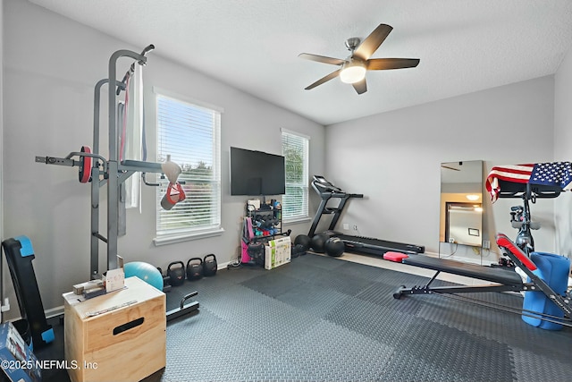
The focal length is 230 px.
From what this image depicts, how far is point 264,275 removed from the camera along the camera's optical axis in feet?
10.8

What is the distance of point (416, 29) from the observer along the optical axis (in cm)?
234

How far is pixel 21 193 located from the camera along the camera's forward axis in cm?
201

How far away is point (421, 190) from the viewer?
14.3ft

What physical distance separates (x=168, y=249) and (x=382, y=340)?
8.53 ft

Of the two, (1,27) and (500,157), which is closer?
(1,27)

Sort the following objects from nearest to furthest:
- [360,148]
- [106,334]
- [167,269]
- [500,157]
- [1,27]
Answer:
[106,334], [1,27], [167,269], [500,157], [360,148]

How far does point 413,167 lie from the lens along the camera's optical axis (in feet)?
14.6

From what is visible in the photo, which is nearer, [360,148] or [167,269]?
[167,269]

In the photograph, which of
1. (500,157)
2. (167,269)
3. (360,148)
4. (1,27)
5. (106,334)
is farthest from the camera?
(360,148)

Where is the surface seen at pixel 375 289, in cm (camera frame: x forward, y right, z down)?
(289, 113, 123)

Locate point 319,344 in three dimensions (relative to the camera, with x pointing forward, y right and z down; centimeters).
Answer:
(182, 26, 121)

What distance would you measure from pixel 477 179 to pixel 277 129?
3549mm

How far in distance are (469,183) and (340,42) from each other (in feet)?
10.4

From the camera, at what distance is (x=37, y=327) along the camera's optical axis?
171cm

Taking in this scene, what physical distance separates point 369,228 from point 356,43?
361 cm

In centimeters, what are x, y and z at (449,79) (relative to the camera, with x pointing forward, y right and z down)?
(338, 239, -164)

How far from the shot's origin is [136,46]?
271 cm

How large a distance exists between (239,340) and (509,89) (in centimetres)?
503

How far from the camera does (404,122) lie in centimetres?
455

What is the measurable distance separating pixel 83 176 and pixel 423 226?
491 cm

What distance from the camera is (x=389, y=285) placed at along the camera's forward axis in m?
3.01

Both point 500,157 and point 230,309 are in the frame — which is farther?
point 500,157
